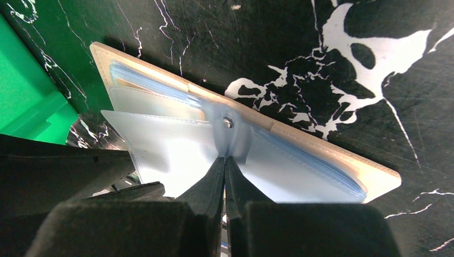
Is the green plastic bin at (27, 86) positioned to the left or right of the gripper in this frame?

left

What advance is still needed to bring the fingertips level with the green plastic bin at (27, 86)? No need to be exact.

2 in

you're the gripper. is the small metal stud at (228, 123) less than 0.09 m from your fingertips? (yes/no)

yes

